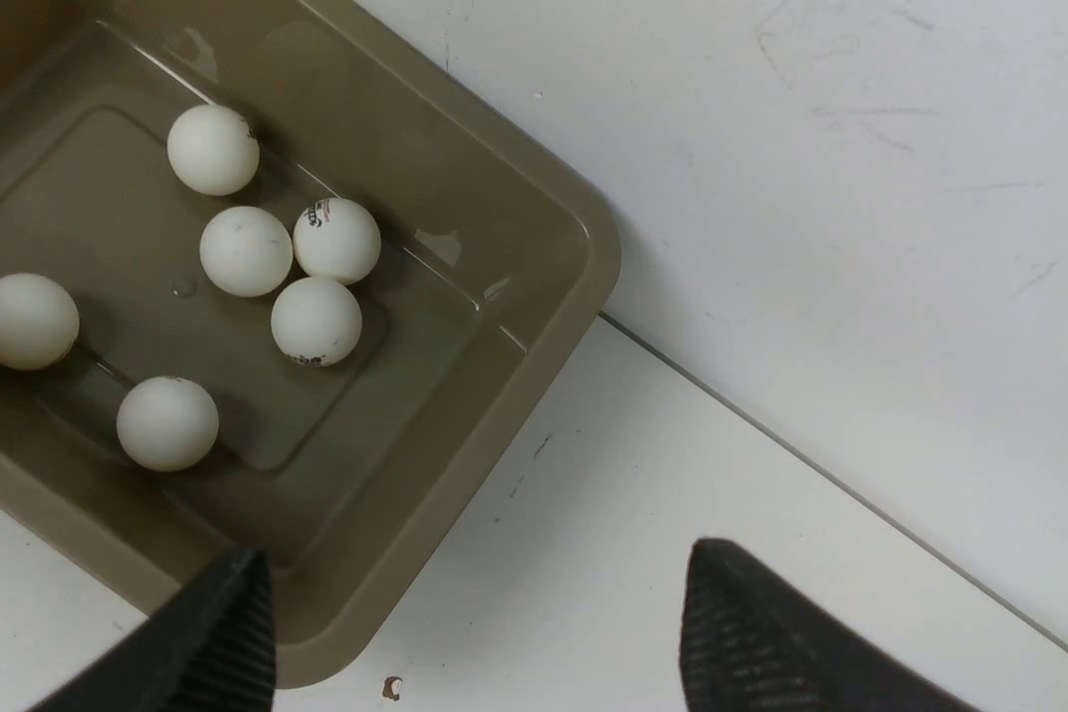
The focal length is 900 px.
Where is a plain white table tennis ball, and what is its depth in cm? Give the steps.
Pixel: (26, 322)
Edge pixels: (25, 273), (25, 369)
Apparent span = 369 − 273 = 96 px
Physical span ≈ 4.1 cm
Depth = focal length × physical span ÷ apparent span = 900 × 4.1 ÷ 96 = 38.4 cm
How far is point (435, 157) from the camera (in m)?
0.393
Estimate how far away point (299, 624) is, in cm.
33.4
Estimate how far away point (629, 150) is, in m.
0.354
